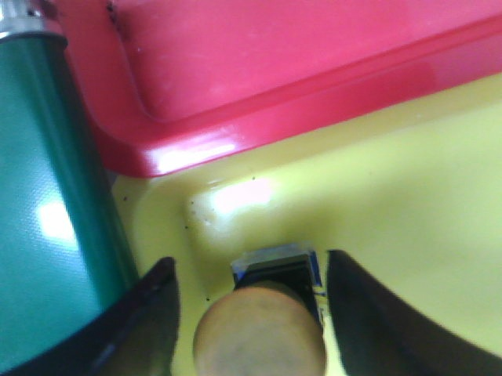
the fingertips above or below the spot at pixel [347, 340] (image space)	Above.
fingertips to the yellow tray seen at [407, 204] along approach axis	0.063 m.
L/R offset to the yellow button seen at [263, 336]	Right by 0.002 m.
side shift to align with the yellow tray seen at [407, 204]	Right by 0.071 m.
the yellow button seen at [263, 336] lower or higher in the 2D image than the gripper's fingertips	Lower.
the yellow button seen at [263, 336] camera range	0.109 m.
